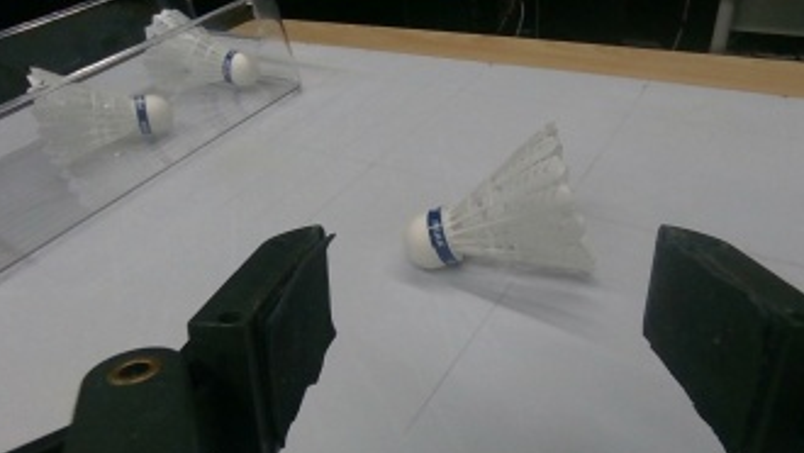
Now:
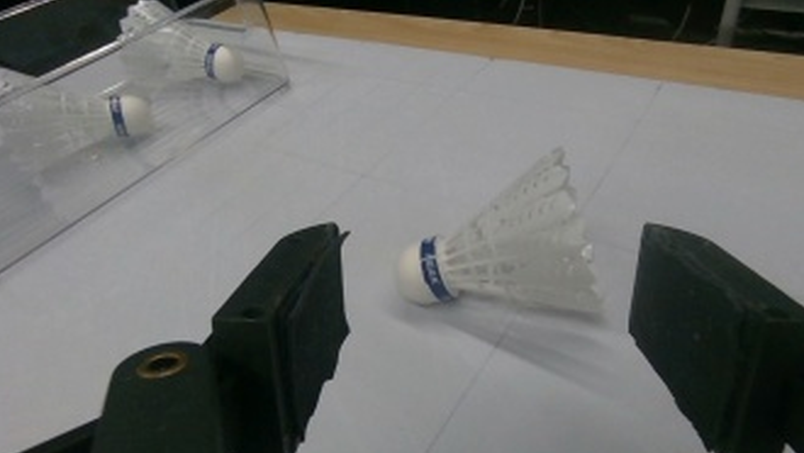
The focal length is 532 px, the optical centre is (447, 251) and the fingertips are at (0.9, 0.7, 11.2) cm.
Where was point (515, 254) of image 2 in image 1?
[512, 217]
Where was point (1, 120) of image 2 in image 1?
[36, 113]
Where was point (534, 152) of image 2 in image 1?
[530, 131]
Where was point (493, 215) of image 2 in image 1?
[492, 185]
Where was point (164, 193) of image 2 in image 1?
[183, 186]
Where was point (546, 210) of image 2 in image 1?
[540, 174]
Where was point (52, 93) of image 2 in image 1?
[83, 91]
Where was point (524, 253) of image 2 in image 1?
[520, 215]
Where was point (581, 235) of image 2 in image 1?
[572, 199]
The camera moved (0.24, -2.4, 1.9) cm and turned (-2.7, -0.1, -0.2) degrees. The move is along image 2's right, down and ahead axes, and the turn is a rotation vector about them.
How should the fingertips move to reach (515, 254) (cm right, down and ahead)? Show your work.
Match in image 1: (512, 217)
Lens distortion: small
Corrected for the turn = (512, 217) rotated by (2.7, 0.1, 0.2) degrees = (513, 192)
Disparity in y = 192 - 254 = -62 px
Pixels from centre = 192 - 251 = -59 px
Depth = (focal length * move down - pixels from centre * move ahead) / disparity = (532 * (-2.4) - (-59) * 1.9) / (-62) = (-1276.8 - (-112.1)) / (-62) = -1164.7 / (-62) = 18.8 cm
Right of the camera = (x - centre x) * depth / focal length = (515 - 447) * 18.8 / 532 = 2.4 cm
Down from the camera = (y - centre y) * depth / focal length = (254 - 251) * 18.8 / 532 = 0.1 cm
Offset = (right, down, depth) - fingertips = (2.4, 0.1, 18.8) - (0.9, 0.7, 11.2) = (1.5, -0.6, 7.6) cm
Would closing now pinch that exact spot? no
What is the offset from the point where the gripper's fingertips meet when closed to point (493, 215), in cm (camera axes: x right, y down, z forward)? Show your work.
Match in image 1: (492, 185)
Lens distortion: small
Corrected for the turn = (492, 185) rotated by (2.7, 0.1, 0.2) degrees = (494, 160)
Disparity in y = 160 - 215 = -55 px
Pixels from centre = 160 - 251 = -91 px
Depth = (focal length * move down - pixels from centre * move ahead) / disparity = (532 * (-2.4) - (-91) * 1.9) / (-55) = (-1276.8 - (-172.9)) / (-55) = -1103.9 / (-55) = 20.1 cm
Right of the camera = (x - centre x) * depth / focal length = (493 - 447) * 20.1 / 532 = 1.7 cm
Down from the camera = (y - centre y) * depth / focal length = (215 - 251) * 20.1 / 532 = -1.4 cm
Offset = (right, down, depth) - fingertips = (1.7, -1.4, 20.1) - (0.9, 0.7, 11.2) = (0.8, -2.1, 8.9) cm
Would closing now pinch that exact spot? no
